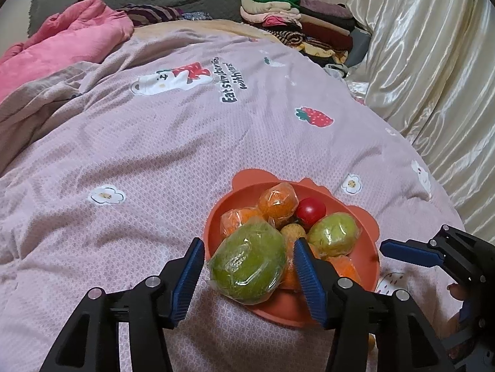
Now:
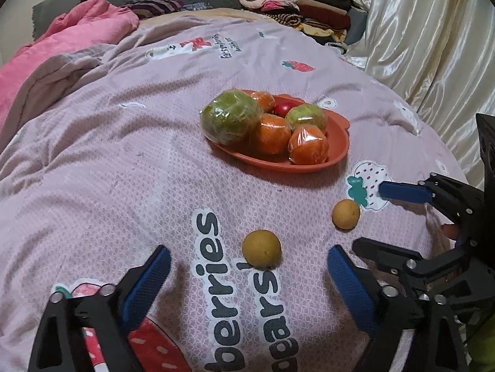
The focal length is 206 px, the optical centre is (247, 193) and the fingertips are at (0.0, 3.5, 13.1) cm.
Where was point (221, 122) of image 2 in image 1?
[243, 296]
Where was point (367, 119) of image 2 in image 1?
[391, 204]
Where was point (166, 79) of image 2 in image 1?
[152, 144]
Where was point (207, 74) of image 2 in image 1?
[207, 138]
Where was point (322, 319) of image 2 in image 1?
out of view
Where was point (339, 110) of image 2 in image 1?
[364, 196]
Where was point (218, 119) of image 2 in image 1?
[240, 292]
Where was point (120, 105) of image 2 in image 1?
[91, 198]
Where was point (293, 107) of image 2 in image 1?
[323, 219]
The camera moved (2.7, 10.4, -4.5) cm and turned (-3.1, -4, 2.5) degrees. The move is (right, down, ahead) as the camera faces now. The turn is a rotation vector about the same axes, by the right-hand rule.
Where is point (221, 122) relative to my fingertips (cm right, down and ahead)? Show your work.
In image 1: (243, 296)
Lens distortion: small
With the camera's turn undone = (243, 296) rotated by (3.1, 4, -2.5) degrees = (261, 282)
Disparity in y = 282 − 122 = 160 px
Pixels from centre = 282 − 193 = 89 px
Depth = (focal length × move down − pixels from centre × move ahead) / disparity = (206 × 10.4 − 89 × (-4.5)) / 160 = (2142.4 − (-400.5)) / 160 = 2542.9 / 160 = 15.9 cm
Right of the camera ≈ -2.1 cm
Down from the camera ≈ -5.8 cm
From the fingertips = (right, down, depth) − fingertips = (-2.1, -5.8, 15.9) − (0.0, 3.5, 13.1) = (-2.1, -9.3, 2.8) cm
Between the fingers? no
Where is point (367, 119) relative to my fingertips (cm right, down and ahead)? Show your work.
In image 1: (391, 204)
Lens distortion: too large to triangulate
Estimated depth ≈ 25.6 cm
Right of the camera ≈ 18.0 cm
Down from the camera ≈ -11.0 cm
From the fingertips = (right, down, depth) − fingertips = (18.0, -11.0, 25.6) − (0.0, 3.5, 13.1) = (18.0, -14.5, 12.5) cm
Between the fingers? no
